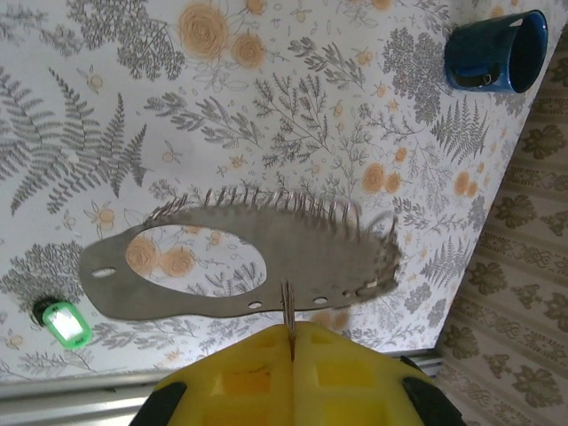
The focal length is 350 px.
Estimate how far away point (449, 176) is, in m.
0.536
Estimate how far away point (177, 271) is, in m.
0.320
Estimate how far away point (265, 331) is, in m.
0.085
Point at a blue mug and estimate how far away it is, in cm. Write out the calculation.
Pixel: (493, 55)
Endpoints: (496, 18), (496, 91)
Size in pixels = 91 - 18 = 73 px
Physical size: about 8.4 cm
Distance = focal length * physical size / size in pixels = 350 * 8.4 / 73 = 40.3 cm
